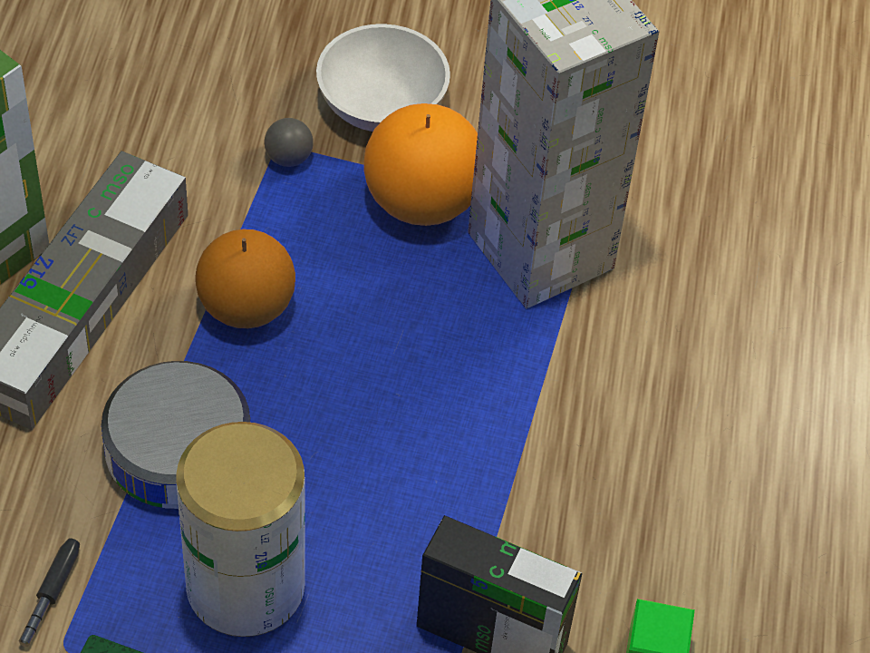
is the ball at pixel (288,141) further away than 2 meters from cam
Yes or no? no
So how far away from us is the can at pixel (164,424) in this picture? 1.21 meters
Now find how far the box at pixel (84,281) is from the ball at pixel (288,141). 0.17 meters
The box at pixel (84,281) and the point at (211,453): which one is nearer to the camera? the point at (211,453)
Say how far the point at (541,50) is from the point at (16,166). 0.32 meters
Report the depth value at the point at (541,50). 1.15 meters
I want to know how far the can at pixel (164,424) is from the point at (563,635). 0.26 meters
